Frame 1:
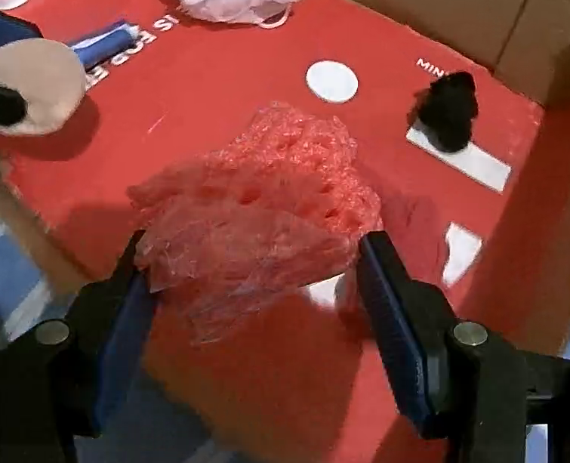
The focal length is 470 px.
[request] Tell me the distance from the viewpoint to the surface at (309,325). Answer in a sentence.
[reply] The surface at (309,325) is at a depth of 0.21 meters.
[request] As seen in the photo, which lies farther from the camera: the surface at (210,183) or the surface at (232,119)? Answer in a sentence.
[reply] Of the surface at (210,183) and the surface at (232,119), the more remote from the camera is the surface at (232,119).
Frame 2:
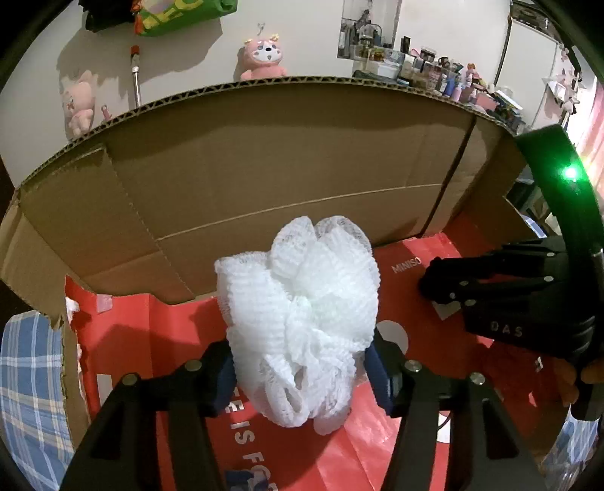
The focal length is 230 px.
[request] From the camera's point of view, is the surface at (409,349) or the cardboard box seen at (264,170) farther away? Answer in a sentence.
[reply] For the cardboard box seen at (264,170) versus the surface at (409,349), the deeper object is the surface at (409,349).
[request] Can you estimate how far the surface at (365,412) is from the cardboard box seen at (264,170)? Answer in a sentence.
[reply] The 3D distance between the cardboard box seen at (264,170) and the surface at (365,412) comes to 0.15 meters.
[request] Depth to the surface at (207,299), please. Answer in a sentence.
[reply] Measured from the camera, the surface at (207,299) is 0.16 meters away.
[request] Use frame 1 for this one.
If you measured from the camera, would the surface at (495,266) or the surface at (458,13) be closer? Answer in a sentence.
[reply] Comparing the surface at (495,266) and the surface at (458,13), the smaller distance from the camera belongs to the surface at (495,266).
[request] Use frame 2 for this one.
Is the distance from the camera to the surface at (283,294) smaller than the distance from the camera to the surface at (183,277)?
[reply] Yes
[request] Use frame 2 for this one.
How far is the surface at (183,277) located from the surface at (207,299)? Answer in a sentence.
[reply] Going straight from the surface at (183,277) to the surface at (207,299) covers 0.03 meters.
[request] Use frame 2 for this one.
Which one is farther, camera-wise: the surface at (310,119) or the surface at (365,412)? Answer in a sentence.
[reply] Depth comparison of the surface at (310,119) and the surface at (365,412): the farther is the surface at (365,412).
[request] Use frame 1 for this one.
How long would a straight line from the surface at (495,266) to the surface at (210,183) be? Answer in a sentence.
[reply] The segment joining the surface at (495,266) and the surface at (210,183) has a length of 0.17 meters.
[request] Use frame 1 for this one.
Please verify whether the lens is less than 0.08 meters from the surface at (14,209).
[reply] No
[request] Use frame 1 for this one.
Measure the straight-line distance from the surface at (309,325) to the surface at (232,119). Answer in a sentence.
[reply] The vector from the surface at (309,325) to the surface at (232,119) has a length of 0.12 meters.
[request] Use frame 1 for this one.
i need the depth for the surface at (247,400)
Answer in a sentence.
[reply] The camera is separated from the surface at (247,400) by 0.19 meters.
